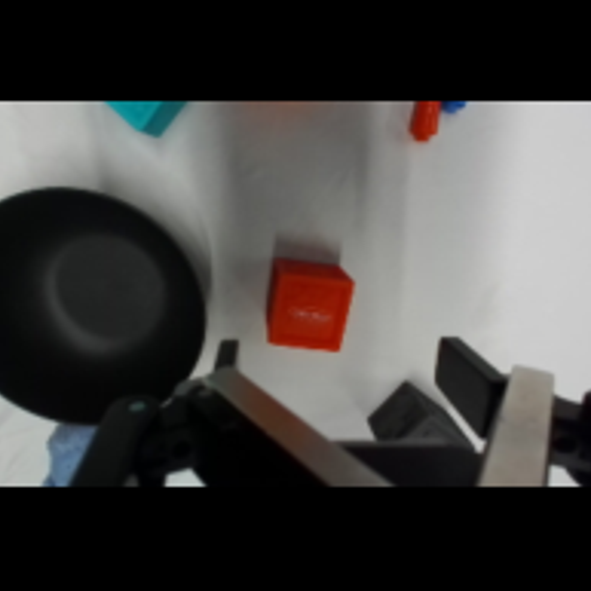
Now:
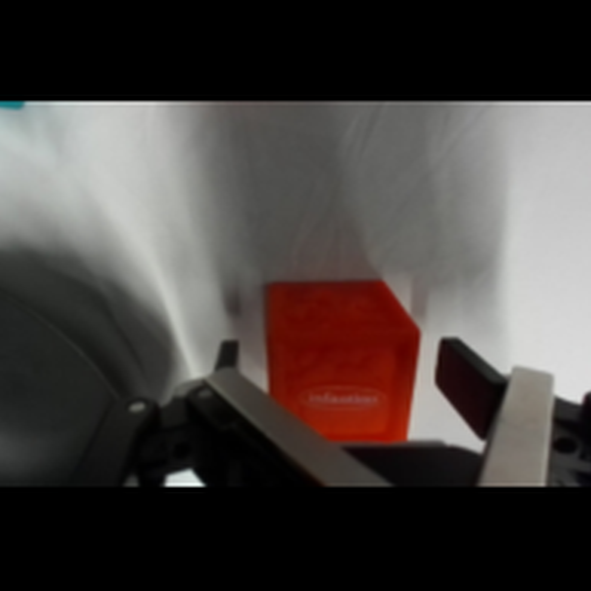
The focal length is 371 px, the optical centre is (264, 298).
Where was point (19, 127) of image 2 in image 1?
[154, 149]
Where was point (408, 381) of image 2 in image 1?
[341, 311]
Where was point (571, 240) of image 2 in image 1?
[433, 258]
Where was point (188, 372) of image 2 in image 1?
[214, 306]
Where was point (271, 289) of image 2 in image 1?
[273, 260]
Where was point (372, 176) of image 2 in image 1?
[336, 207]
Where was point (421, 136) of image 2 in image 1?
[362, 192]
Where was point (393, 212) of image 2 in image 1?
[344, 229]
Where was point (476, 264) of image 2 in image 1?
[384, 264]
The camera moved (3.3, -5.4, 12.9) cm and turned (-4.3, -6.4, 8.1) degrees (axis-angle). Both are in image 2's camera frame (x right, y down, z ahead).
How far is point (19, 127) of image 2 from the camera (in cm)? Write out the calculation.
Match in image 1: (154, 149)
Lens distortion: small
With the camera's turn undone = (154, 149) rotated by (4.3, 6.4, -8.1) degrees = (173, 135)
Parallax in x = 173 − 19 = 154 px
Pixels from centre = 173 − 264 = -91 px
Depth = (focal length × move right − pixels from centre × move ahead) ÷ parallax = (371 × 3.3 − (-91) × 12.9) ÷ 154 = (1224.3 − (-1173.9)) ÷ 154 = 2398.2 ÷ 154 = 15.6 cm
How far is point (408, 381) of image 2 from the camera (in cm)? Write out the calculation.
Match in image 1: (341, 311)
Lens distortion: small
With the camera's turn undone = (341, 311) rotated by (4.3, 6.4, -8.1) degrees = (385, 269)
Parallax in y = 269 − 381 = -112 px
Pixels from centre = 269 − 298 = -29 px
Depth = (focal length × move down − pixels from centre × move ahead) ÷ parallax = (371 × (-5.4) − (-29) × 12.9) ÷ (-112) = (-2003.4 − (-374.1)) ÷ (-112) = -1629.3 ÷ (-112) = 14.5 cm
